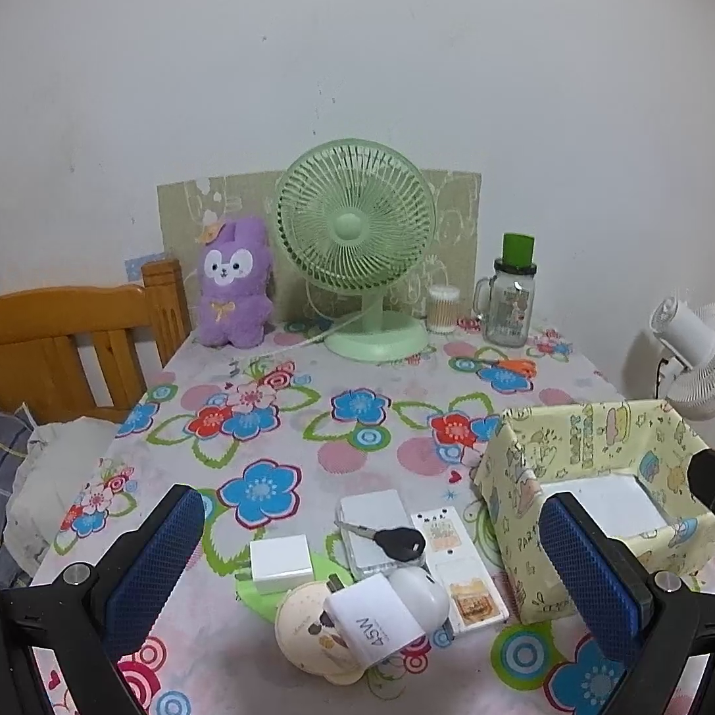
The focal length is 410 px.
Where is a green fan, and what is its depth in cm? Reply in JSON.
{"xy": [357, 248], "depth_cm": 49.9}
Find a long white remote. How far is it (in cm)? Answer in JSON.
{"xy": [464, 565], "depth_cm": 28.2}
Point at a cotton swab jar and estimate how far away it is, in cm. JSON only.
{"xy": [443, 309], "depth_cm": 69.6}
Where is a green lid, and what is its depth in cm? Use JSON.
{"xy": [519, 249], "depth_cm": 59.0}
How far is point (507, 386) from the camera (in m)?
0.55
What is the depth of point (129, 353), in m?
0.73
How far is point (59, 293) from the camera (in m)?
0.65
